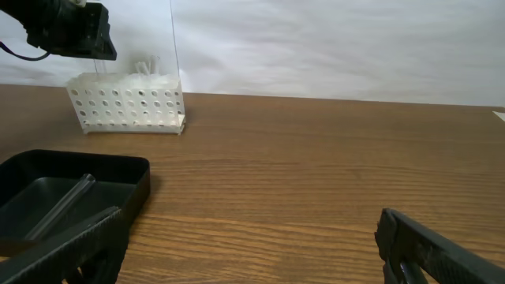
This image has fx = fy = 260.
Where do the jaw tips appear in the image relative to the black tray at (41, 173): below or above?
The jaw tips appear below the black tray at (41, 173) in the image.
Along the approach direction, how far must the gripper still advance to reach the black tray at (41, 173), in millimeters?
Approximately 216 millimeters.
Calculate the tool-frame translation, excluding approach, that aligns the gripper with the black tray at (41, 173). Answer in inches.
Move 11.7 inches left and 5.1 inches down.
